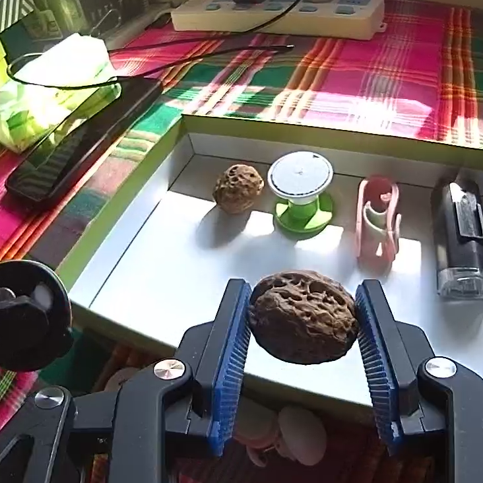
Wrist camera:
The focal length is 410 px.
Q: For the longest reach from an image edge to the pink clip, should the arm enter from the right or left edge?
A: left
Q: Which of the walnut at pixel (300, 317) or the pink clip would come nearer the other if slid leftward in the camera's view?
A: the pink clip
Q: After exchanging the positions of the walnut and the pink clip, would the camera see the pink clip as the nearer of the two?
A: yes
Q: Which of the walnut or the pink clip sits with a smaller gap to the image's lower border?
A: the walnut
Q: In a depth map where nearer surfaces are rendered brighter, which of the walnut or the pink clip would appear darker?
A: the pink clip
